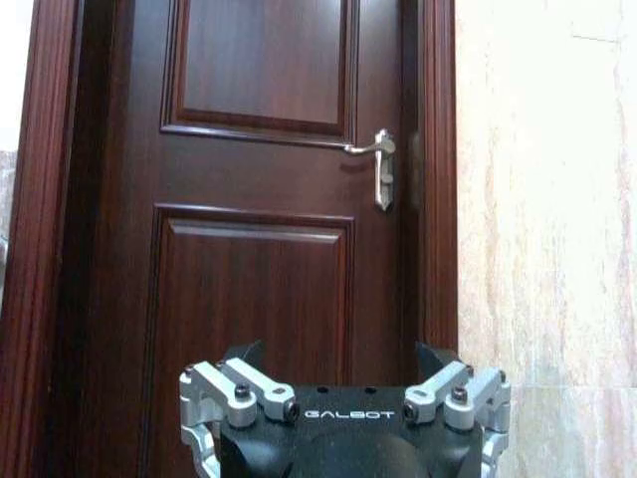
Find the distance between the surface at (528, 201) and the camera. 711 mm
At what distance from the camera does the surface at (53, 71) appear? 587 mm
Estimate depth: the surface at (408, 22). 782 mm
